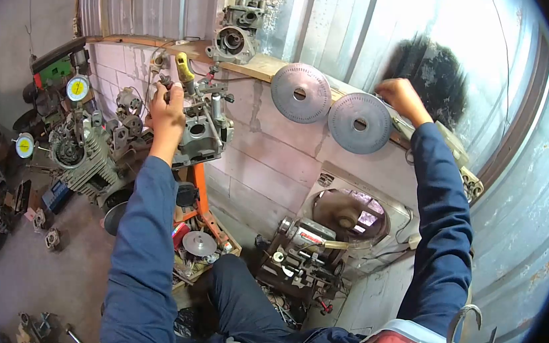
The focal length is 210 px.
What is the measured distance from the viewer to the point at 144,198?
259 mm

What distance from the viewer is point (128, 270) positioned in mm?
208

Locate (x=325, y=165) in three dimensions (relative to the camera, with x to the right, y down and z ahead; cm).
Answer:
(17.6, -1.9, 69.2)

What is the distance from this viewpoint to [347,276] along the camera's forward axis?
1.137 m

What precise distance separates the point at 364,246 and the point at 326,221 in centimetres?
21.8

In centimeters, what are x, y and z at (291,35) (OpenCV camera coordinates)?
(6.7, -47.0, 59.5)

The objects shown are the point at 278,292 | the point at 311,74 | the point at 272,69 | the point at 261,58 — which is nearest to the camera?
the point at 311,74

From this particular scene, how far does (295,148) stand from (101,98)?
7.125 ft

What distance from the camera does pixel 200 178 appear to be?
0.676 m

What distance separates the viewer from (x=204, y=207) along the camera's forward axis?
0.827 m

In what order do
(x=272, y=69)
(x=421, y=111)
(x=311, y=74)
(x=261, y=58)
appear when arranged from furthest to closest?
(x=261, y=58) → (x=272, y=69) → (x=311, y=74) → (x=421, y=111)

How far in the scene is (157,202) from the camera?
0.272m

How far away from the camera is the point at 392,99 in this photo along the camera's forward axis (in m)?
0.421

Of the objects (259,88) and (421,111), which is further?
(259,88)

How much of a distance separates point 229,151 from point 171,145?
0.618 meters

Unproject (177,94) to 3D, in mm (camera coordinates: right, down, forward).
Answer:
(-162, -130, 301)

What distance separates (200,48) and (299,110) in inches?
17.44

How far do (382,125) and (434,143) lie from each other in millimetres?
153

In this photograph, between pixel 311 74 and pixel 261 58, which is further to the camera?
pixel 261 58

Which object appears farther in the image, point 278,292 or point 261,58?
point 278,292

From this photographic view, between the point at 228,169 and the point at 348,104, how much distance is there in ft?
2.343

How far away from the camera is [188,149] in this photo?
431 millimetres

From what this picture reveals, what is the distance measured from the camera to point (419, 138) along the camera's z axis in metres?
0.355
